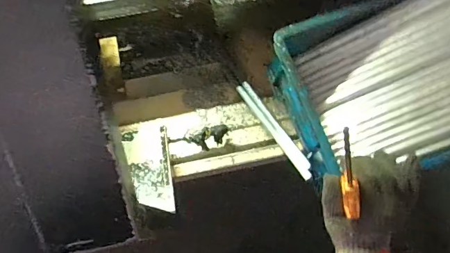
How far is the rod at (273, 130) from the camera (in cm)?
67.4
